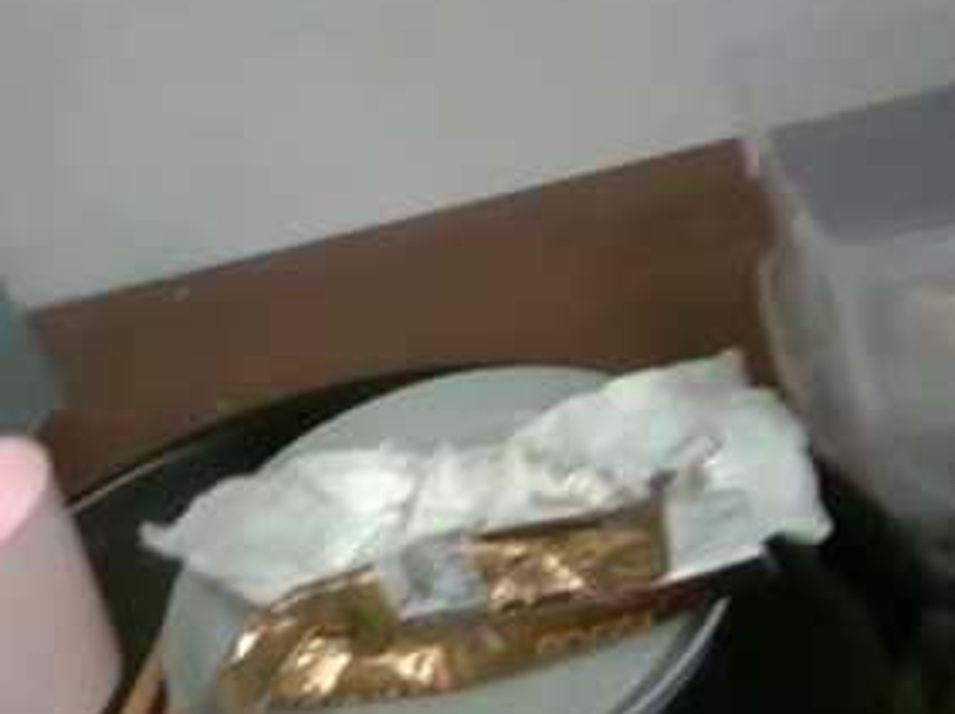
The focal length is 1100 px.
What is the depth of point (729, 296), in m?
0.472
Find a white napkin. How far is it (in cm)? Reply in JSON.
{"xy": [306, 519], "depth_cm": 37.6}
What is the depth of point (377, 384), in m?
0.452
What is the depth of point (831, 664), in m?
0.289
